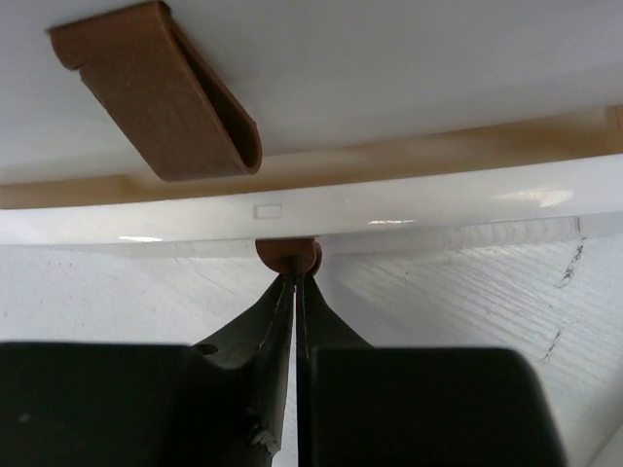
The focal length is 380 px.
Operator: What direction, left or right, puts the gripper in line with the brown handle at (143,70)? Answer in a sentence.
Robot: Relative to my fingers, the brown handle at (143,70) is on my left.
